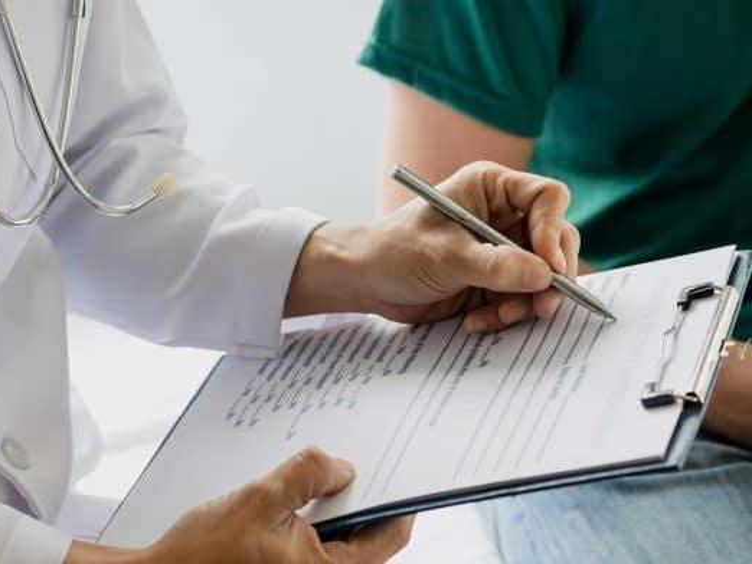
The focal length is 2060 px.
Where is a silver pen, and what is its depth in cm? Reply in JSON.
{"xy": [491, 236], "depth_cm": 98.6}
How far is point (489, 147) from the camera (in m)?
1.17
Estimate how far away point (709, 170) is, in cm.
120.7
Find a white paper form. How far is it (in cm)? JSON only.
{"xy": [437, 402], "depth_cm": 94.3}
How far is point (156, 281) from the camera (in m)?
1.07
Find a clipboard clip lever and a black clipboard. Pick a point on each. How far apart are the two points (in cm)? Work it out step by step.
Clipboard clip lever: at (670, 350), depth ≈ 90.6 cm
Black clipboard: at (588, 475), depth ≈ 84.6 cm
Difference across the image ≈ 6.3 cm
Depth difference = 90.6 - 84.6 = 6.0 cm
Straight-line distance = sqrt(difference across the image^2 + depth difference^2) = sqrt(6.3^2 + 6.0^2) = 8.7 cm
